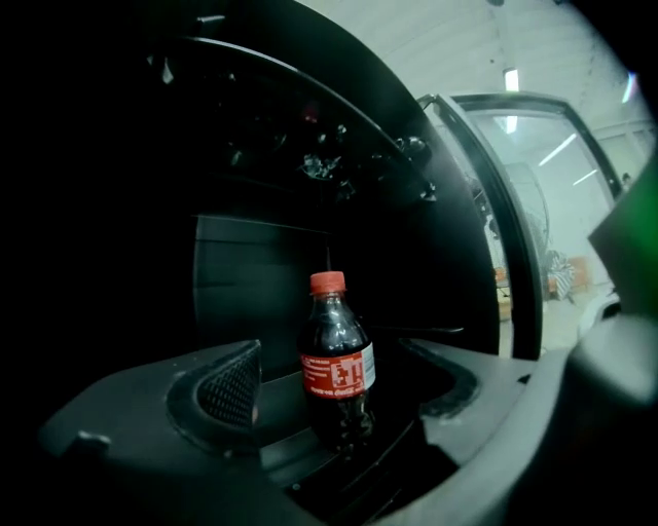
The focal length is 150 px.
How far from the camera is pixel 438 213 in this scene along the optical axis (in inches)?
7.55

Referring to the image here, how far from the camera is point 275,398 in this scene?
0.218 m

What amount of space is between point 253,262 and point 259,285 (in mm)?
43

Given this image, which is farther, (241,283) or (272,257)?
(272,257)

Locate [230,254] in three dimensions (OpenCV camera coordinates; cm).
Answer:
(-17.3, -1.6, 24.4)

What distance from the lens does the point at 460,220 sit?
0.556ft

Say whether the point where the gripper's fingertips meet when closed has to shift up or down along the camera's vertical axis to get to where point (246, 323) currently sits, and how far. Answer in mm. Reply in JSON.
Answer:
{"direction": "down", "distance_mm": 52}

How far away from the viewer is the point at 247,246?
265 mm

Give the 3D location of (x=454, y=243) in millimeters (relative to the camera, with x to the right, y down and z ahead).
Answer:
(169, -26, 176)

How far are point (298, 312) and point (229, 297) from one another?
0.138 metres

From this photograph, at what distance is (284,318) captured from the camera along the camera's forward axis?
28.8 centimetres

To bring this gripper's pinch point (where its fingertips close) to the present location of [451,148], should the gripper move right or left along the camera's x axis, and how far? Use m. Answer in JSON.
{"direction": "right", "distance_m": 0.176}

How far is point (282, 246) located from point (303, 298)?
0.393ft

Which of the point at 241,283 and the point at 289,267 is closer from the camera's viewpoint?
the point at 241,283

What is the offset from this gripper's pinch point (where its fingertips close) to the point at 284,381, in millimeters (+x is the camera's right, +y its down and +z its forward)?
(-97, 179, 143)

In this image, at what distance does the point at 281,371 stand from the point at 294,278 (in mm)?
190

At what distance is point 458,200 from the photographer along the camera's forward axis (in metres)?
0.169

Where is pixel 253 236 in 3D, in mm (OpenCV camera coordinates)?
(-145, -50, 274)

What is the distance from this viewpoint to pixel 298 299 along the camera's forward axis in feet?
1.037

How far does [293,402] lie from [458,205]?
0.417m

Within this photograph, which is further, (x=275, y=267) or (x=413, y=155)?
(x=275, y=267)

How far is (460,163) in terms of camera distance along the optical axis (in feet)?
0.529

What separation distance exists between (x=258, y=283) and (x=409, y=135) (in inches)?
14.47

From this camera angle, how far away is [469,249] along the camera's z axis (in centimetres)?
16.1

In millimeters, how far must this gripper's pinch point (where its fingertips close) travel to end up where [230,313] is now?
215
